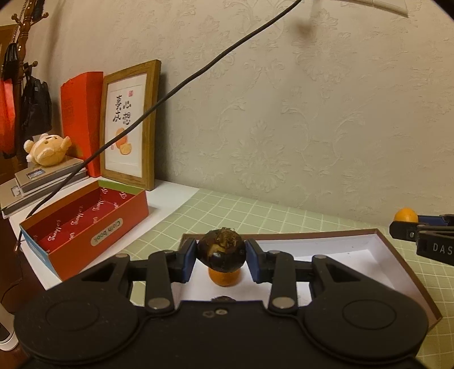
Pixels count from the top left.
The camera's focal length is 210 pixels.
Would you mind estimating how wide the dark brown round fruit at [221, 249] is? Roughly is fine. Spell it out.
Thirty-four millimetres.
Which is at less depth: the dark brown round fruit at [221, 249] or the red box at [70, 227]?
The dark brown round fruit.
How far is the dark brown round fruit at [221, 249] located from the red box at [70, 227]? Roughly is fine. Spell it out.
Four hundred eight millimetres.
